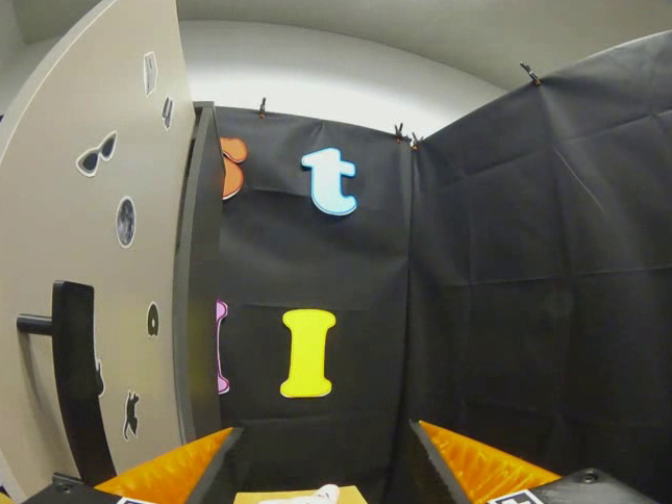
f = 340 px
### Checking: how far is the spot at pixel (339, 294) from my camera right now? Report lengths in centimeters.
96.5 centimeters

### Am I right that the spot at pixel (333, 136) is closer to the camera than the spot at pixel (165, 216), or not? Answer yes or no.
No

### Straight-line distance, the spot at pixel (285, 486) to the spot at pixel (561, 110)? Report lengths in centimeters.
143.0 centimeters

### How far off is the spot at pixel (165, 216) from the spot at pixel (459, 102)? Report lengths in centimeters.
167.5 centimeters

